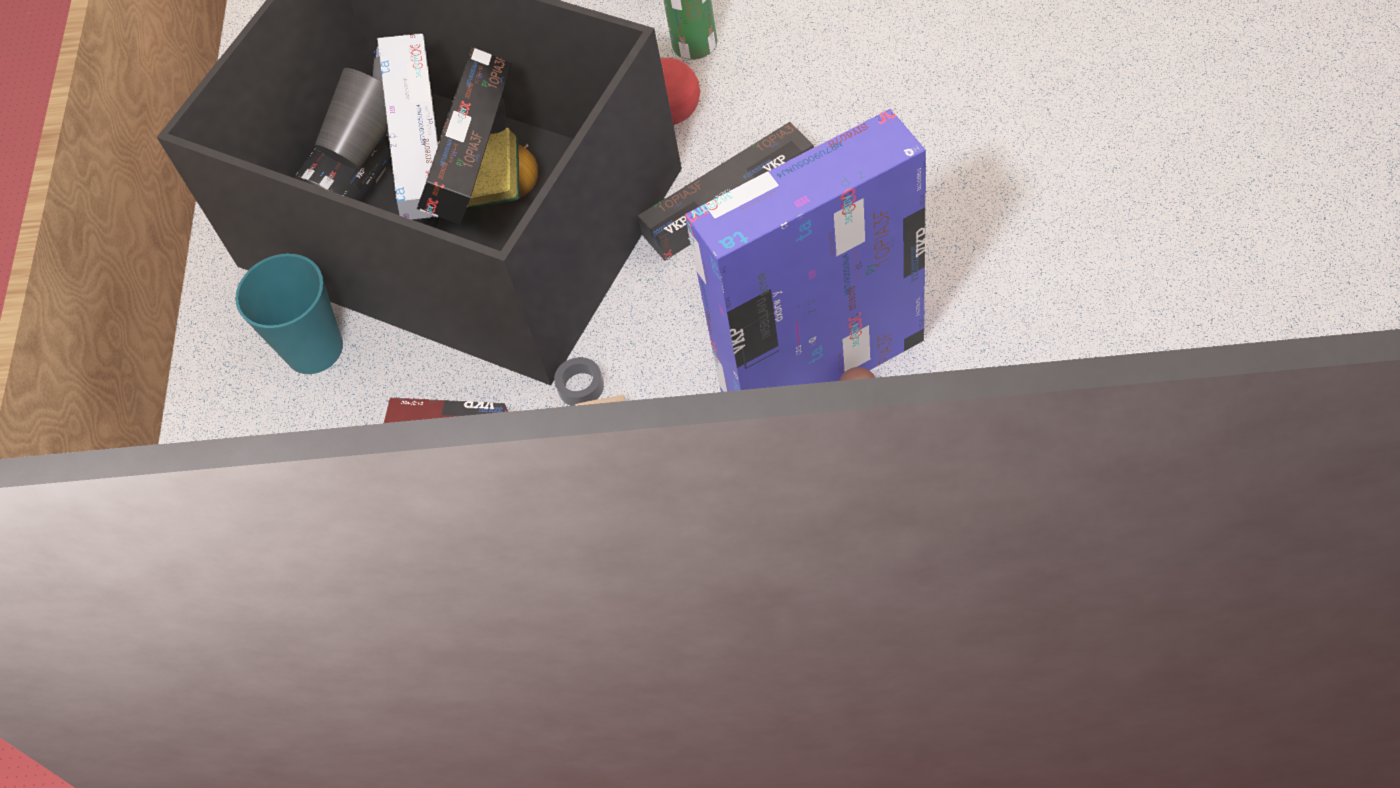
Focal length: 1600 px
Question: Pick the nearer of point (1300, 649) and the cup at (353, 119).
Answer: point (1300, 649)

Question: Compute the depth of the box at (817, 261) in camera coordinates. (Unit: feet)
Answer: 4.6

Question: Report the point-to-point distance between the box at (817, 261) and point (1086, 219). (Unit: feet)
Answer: 1.3

